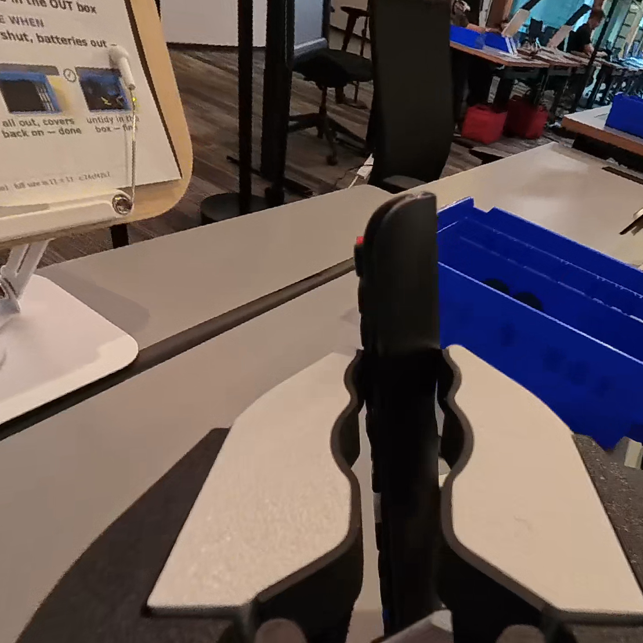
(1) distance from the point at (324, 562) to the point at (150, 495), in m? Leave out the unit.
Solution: 0.033
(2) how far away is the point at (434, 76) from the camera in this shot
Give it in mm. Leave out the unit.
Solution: 1460
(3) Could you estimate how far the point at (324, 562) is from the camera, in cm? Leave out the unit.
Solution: 6.6
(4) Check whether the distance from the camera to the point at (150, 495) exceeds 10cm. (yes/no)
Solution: no
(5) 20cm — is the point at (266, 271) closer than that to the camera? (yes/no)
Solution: no
